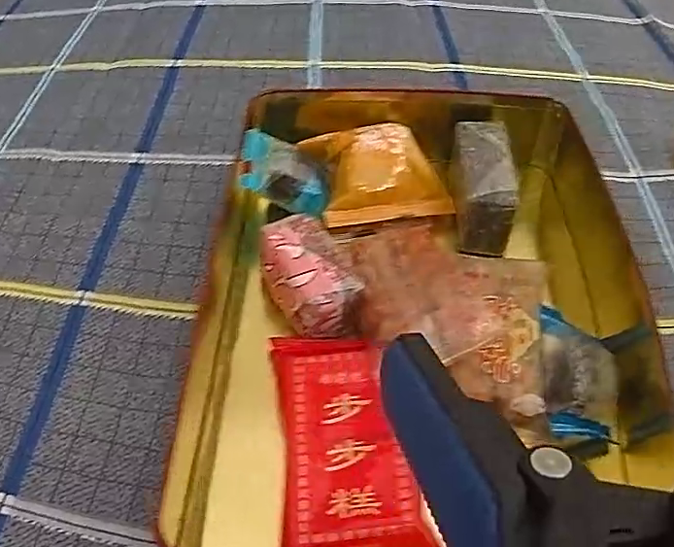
<question>What distance separates pixel (216, 296) from the camera, in mm? Roughly is fine.</question>
<answer>241 mm</answer>
<question>Camera distance of pixel (651, 420), in mm? Roughly is fine.</question>
<answer>205 mm</answer>
<question>Tell me whether pixel (210, 403) is closer to the camera than pixel (586, 65).</question>
<answer>yep</answer>
<question>Does pixel (82, 362) lie farther from the camera than pixel (443, 34)?</question>
<answer>nope</answer>
<question>Depth estimate for pixel (268, 38), please. (in mm) Roughly is fine.</question>
<answer>441 mm</answer>
